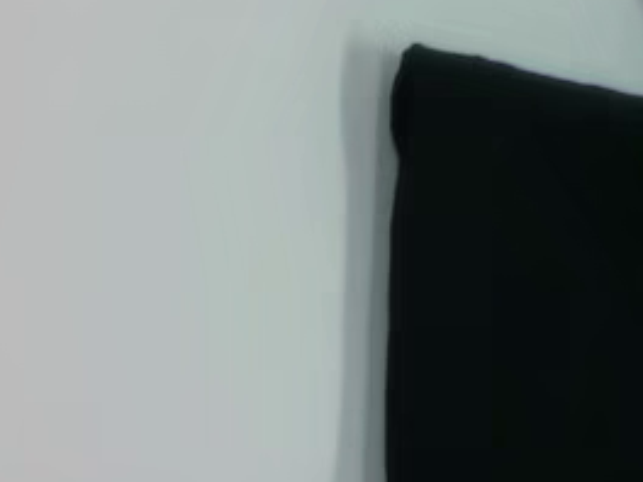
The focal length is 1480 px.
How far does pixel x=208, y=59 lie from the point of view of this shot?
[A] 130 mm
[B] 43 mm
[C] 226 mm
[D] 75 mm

C

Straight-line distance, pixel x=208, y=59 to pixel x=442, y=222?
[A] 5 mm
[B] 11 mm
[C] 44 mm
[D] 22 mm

C

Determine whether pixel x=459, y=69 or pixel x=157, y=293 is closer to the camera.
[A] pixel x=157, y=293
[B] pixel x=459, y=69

A

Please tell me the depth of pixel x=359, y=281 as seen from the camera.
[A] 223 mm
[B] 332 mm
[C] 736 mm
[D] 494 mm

A

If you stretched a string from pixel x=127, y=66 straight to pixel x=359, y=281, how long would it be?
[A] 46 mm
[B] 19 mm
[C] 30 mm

A

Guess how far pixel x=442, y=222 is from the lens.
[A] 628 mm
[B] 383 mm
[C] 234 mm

C

